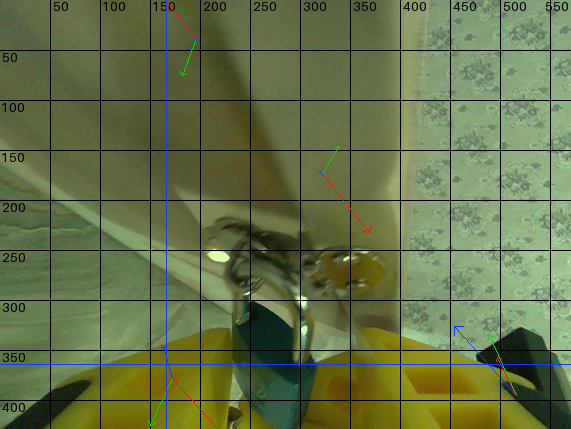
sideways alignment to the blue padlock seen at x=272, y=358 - Left 0.5 cm
